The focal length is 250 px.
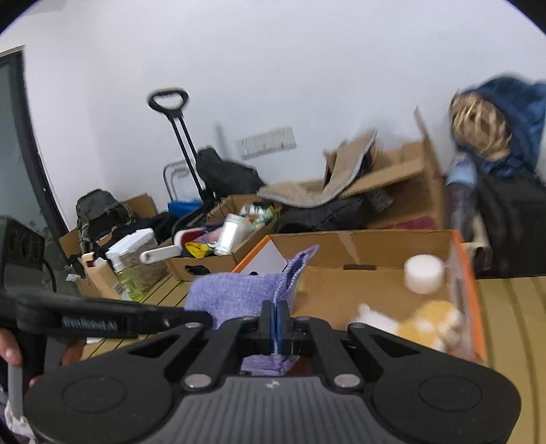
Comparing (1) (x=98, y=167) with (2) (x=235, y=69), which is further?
(1) (x=98, y=167)

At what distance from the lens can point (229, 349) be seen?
0.074m

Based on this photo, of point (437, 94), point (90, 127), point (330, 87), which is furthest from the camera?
point (90, 127)

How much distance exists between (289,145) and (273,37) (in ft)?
1.445

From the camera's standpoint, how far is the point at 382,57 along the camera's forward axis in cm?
59.4

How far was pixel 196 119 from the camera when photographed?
100.8 centimetres

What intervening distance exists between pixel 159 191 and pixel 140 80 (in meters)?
0.655

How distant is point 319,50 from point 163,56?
29.46 inches

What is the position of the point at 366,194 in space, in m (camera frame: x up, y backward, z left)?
(0.111, -0.511, -0.198)

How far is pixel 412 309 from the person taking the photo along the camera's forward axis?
0.299 meters

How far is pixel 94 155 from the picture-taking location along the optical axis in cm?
142.7

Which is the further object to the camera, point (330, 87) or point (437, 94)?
point (330, 87)

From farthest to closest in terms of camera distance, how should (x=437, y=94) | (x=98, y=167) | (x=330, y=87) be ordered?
(x=98, y=167) > (x=330, y=87) > (x=437, y=94)

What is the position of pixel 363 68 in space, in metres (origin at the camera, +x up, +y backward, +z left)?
(0.582, -0.644, -0.292)

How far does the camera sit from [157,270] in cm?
60.3

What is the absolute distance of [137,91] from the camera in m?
1.027

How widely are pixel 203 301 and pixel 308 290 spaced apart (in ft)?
0.816

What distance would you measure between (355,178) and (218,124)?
729 mm

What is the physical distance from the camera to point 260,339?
0.298 feet

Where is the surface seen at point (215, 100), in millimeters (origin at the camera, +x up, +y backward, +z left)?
(614, -921, 245)

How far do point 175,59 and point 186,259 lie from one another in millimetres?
985

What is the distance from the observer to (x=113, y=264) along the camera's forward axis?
508mm
